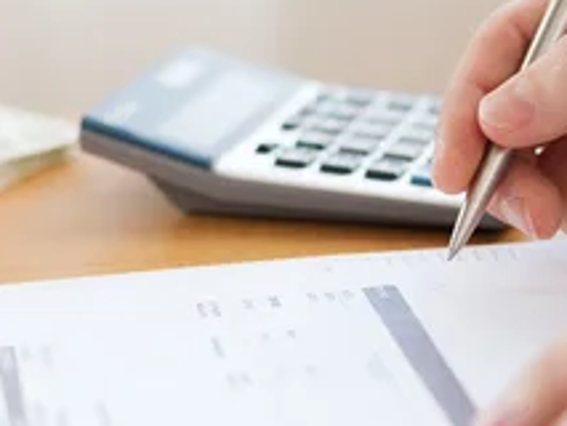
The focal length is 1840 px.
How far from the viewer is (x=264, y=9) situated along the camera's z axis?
143 cm

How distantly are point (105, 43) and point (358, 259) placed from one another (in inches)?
29.8

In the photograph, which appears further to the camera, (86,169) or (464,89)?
(86,169)

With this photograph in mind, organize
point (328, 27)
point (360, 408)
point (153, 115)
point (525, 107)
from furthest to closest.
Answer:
point (328, 27)
point (153, 115)
point (525, 107)
point (360, 408)

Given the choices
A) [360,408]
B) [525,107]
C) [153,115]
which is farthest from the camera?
[153,115]

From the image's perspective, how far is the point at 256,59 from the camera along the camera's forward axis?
1.45 m

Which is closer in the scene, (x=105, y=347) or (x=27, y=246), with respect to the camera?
(x=105, y=347)

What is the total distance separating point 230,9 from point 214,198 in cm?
65

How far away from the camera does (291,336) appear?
0.61 meters

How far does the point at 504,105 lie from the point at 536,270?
0.21ft

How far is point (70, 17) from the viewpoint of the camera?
1.42 m

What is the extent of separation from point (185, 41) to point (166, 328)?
0.82 m

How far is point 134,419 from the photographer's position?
546 millimetres

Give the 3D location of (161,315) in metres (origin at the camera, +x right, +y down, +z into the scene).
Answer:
(-0.04, 0.04, 0.65)

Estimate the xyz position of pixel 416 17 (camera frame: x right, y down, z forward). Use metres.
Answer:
(0.11, -0.15, 1.45)

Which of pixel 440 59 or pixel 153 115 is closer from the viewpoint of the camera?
pixel 153 115

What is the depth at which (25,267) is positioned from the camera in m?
0.74

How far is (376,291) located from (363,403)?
0.38ft

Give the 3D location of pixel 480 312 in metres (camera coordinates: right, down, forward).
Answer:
(0.07, 0.03, 0.63)

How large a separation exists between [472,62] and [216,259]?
13 centimetres

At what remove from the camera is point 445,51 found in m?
1.45

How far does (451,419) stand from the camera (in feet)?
1.76

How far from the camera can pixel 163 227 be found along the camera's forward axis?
794mm
